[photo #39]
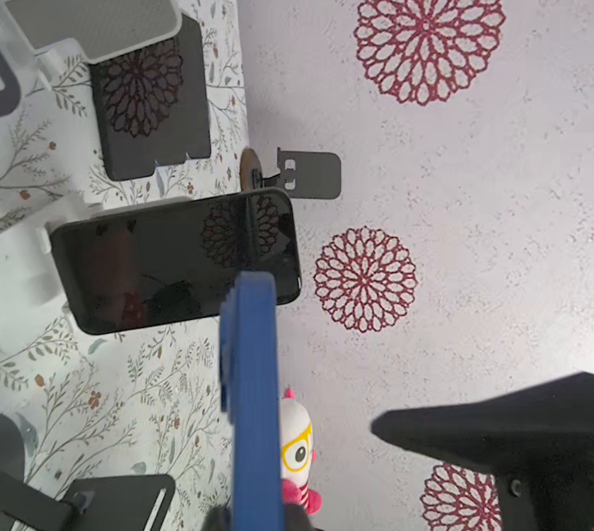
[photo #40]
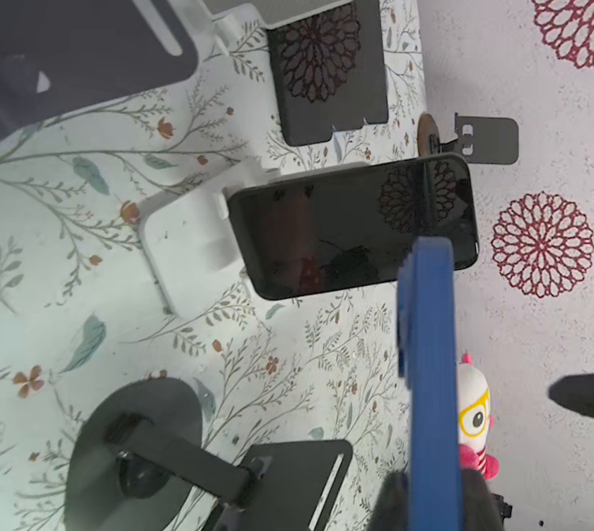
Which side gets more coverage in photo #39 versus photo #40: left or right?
right
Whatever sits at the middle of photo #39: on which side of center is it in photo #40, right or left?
right
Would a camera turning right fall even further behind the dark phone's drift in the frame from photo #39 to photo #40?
no
